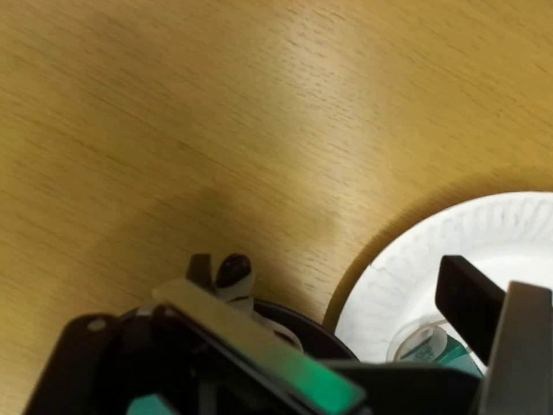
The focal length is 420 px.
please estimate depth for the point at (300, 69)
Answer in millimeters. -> Estimated at 241 millimeters.
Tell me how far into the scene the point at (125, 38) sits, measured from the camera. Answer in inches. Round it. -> The camera is 9 inches from the point at (125, 38).
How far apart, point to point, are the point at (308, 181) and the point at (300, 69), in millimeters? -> I'd say 64 millimeters.
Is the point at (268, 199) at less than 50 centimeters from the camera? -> Yes
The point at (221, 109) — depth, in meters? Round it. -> Maybe 0.24 meters.
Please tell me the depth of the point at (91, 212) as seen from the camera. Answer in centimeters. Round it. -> Around 23 centimeters.
